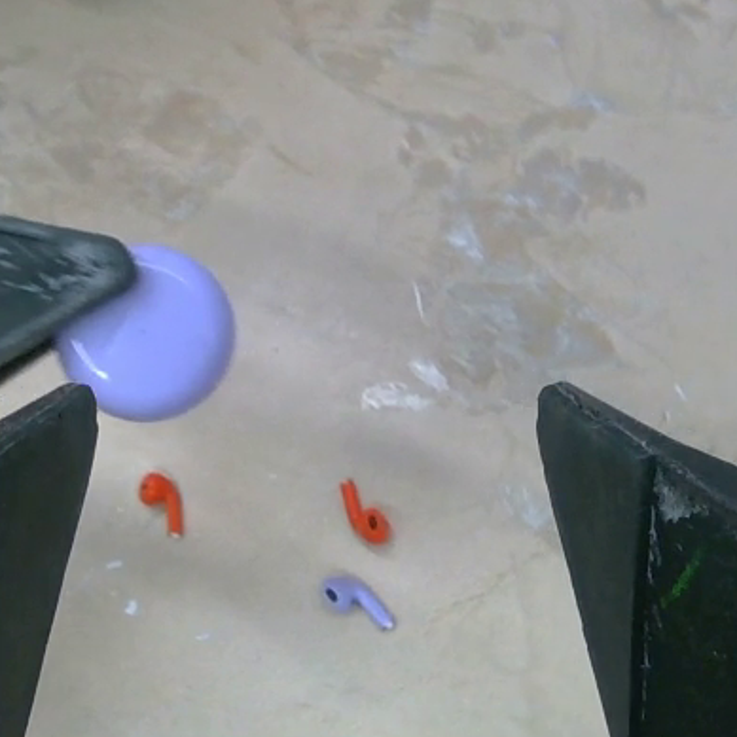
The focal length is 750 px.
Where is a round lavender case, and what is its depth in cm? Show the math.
Location: (150, 353)
Edges: (109, 301), (213, 389)
Span in the image = sqrt((213 - 109)^2 + (389 - 301)^2) = 136 px
True span ≈ 3.7 cm
Distance = focal length * true span / span in the image = 750 * 3.7 / 136 = 20.4 cm
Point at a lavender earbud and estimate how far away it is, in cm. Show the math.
Location: (343, 593)
Edges: (323, 584), (391, 612)
Span in the image = sqrt((391 - 323)^2 + (612 - 584)^2) = 74 px
True span ≈ 3.1 cm
Distance = focal length * true span / span in the image = 750 * 3.1 / 74 = 31.4 cm
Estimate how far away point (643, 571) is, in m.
0.102
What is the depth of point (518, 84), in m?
0.402
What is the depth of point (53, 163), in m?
0.458
